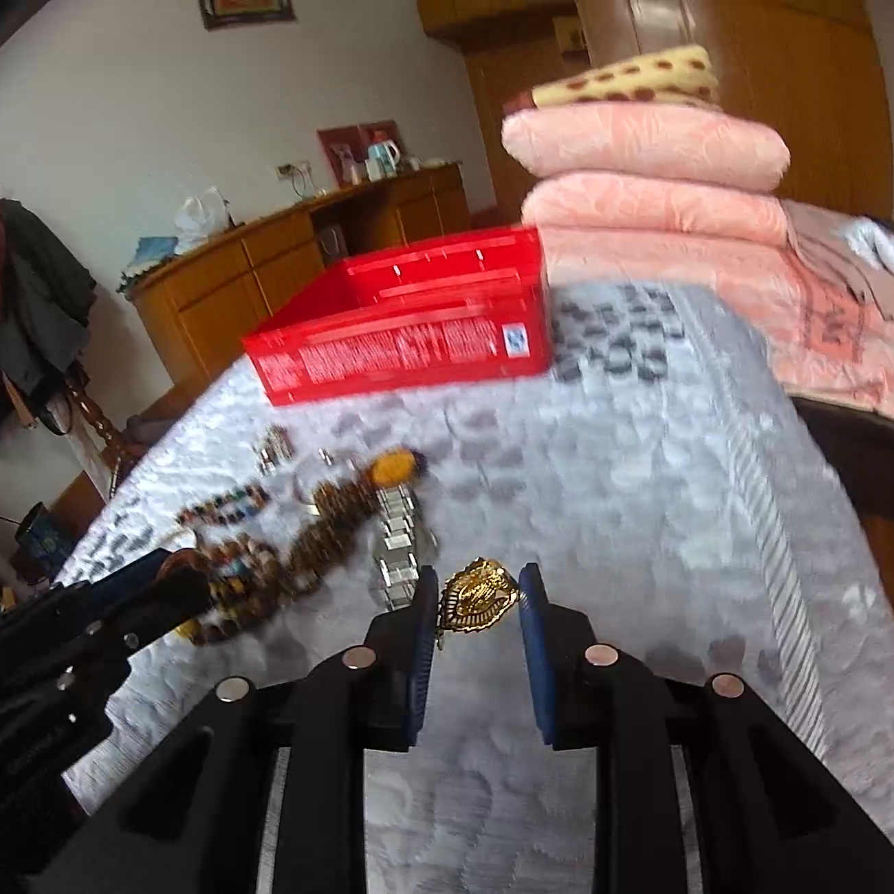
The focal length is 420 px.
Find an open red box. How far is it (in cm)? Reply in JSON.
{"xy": [410, 331], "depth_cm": 28.1}
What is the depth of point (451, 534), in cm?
20.3
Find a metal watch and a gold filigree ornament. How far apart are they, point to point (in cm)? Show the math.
Metal watch: at (396, 537), depth ≈ 20.4 cm
Gold filigree ornament: at (478, 597), depth ≈ 11.9 cm
Difference across the image ≈ 4.0 cm
Depth difference = 20.4 - 11.9 = 8.5 cm
Distance = sqrt(difference across the image^2 + depth difference^2) = sqrt(4.0^2 + 8.5^2) = 9.4 cm
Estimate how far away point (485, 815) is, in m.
0.105
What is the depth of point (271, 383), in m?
0.326
